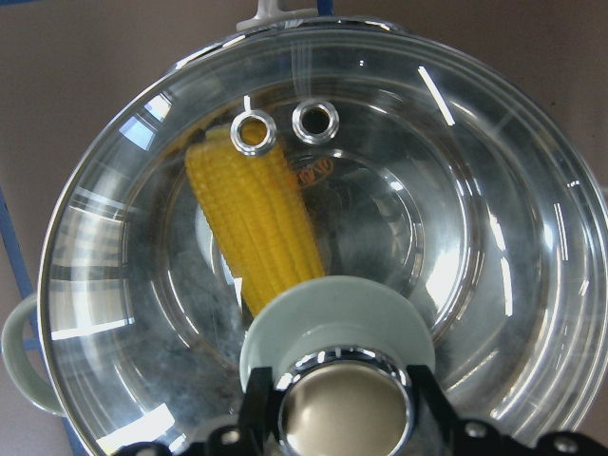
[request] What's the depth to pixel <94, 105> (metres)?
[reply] Roughly 0.289 metres from the viewpoint.
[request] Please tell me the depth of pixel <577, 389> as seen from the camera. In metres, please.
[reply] Close to 0.202 metres.
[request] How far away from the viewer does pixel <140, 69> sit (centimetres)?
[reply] Close to 28.4 centimetres.
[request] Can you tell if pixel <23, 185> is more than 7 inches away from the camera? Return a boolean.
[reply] True
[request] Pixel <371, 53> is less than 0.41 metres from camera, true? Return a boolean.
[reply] True
